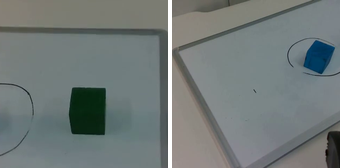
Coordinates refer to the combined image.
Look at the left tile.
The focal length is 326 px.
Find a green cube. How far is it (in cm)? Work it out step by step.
Pixel: (88, 110)
Edges: (87, 87), (87, 134)
Span in pixels = 134 - 87 = 47 px
Real span ~ 6.7 cm
Distance from the camera = focal length * real span / span in pixels = 326 * 6.7 / 47 = 46.5 cm
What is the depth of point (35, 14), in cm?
66.6
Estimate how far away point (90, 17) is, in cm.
64.5
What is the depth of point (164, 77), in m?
0.527
